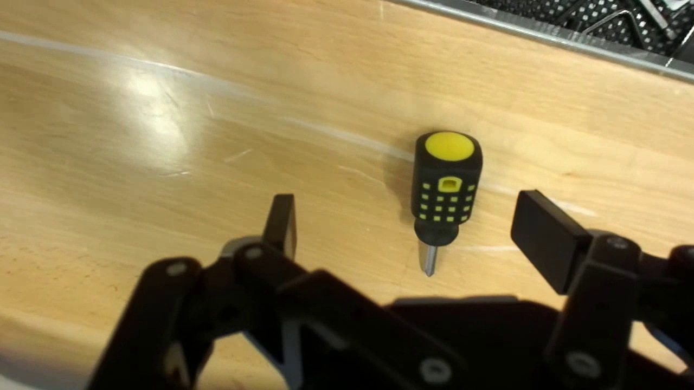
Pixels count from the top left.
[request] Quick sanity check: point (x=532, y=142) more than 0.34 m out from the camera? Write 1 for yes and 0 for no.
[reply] 0
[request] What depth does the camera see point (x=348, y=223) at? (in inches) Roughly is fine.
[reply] Depth: 10 in.
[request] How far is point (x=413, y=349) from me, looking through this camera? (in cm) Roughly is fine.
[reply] Its depth is about 7 cm.
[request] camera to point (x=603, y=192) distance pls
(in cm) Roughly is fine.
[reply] That's 21 cm.
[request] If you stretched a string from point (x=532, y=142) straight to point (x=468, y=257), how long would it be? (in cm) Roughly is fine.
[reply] Approximately 8 cm.
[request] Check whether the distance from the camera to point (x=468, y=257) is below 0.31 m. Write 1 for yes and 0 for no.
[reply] 1
